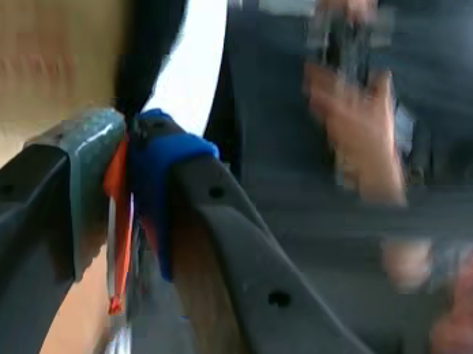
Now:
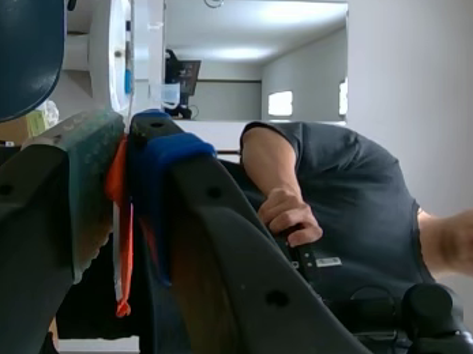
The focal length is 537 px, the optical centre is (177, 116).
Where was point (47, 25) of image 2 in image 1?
out of view
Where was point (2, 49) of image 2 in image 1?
out of view
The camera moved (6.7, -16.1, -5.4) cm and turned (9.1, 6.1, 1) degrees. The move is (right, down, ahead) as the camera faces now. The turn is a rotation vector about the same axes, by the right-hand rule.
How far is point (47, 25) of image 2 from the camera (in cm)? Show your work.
Match in image 1: out of view, so can't triangulate
Depth by eye ≈ 57.7 cm
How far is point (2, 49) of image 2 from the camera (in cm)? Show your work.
Match in image 1: out of view, so can't triangulate
Depth by eye ≈ 54.7 cm
